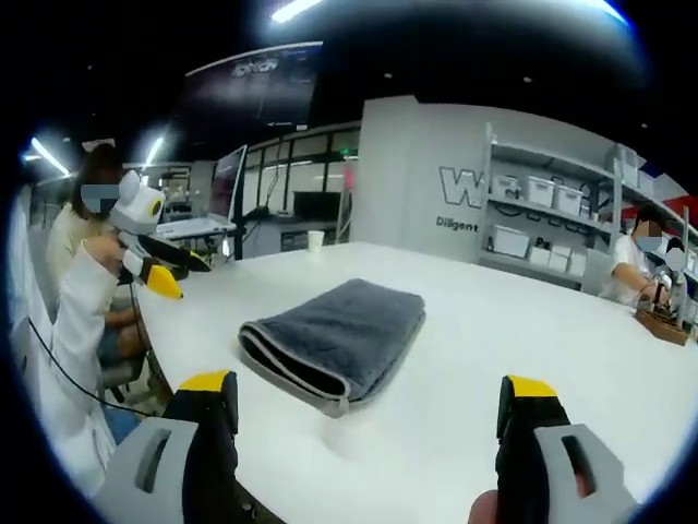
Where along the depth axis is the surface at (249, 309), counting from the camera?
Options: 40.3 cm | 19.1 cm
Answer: 40.3 cm
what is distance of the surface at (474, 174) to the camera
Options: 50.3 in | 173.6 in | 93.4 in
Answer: 93.4 in
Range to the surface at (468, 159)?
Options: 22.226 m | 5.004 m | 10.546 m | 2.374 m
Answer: 2.374 m
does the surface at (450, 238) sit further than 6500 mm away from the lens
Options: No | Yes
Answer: No
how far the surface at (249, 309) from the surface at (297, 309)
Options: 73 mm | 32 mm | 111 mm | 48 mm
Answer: 111 mm
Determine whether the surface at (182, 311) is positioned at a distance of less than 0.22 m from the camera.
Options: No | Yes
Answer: No
